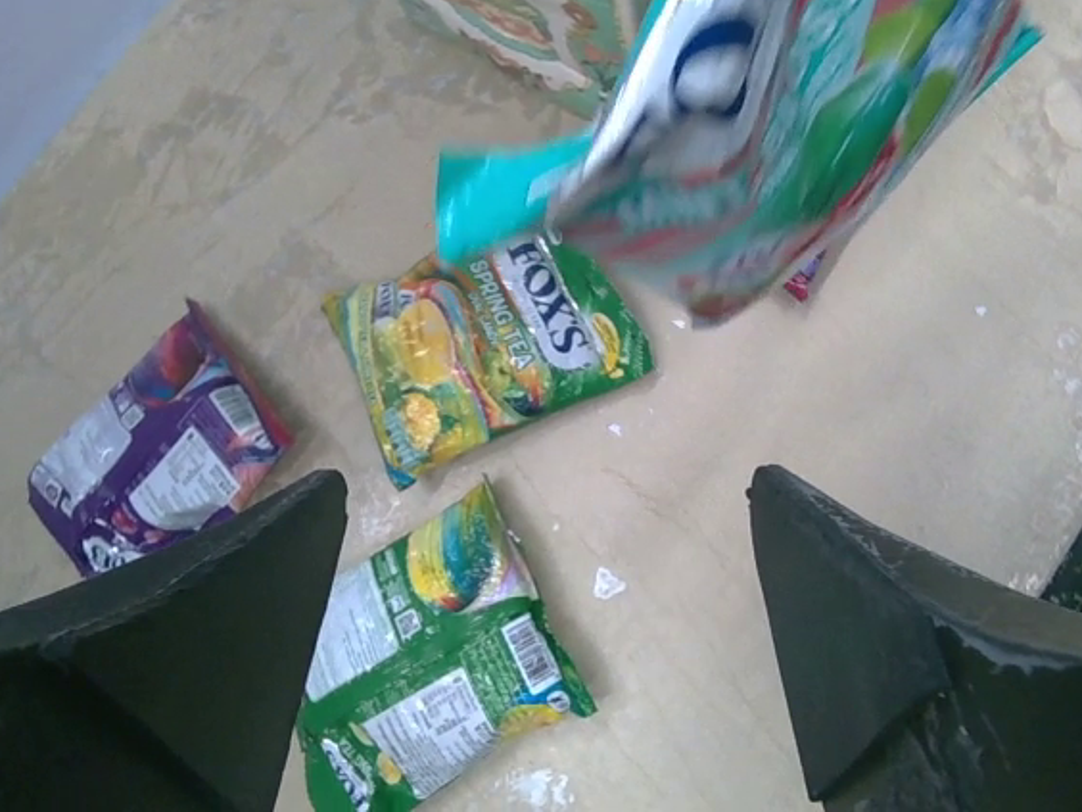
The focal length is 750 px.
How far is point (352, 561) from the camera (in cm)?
43.2
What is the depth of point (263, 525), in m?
0.111
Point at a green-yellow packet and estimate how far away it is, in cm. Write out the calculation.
Pixel: (482, 352)
Opposite edges: (362, 393), (616, 294)
Apparent size = sqrt((616 - 362)**2 + (393 - 294)**2) = 273 px
Physical size ~ 15.5 cm
Distance = focal length * physical size / apparent size = 750 * 15.5 / 273 = 42.6 cm
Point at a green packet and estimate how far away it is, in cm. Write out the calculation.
Pixel: (434, 659)
Opposite edges: (358, 564), (464, 766)
Apparent size = sqrt((464 - 358)**2 + (766 - 564)**2) = 228 px
Physical size ~ 11.8 cm
Distance = focal length * physical size / apparent size = 750 * 11.8 / 228 = 38.8 cm
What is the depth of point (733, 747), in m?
0.376
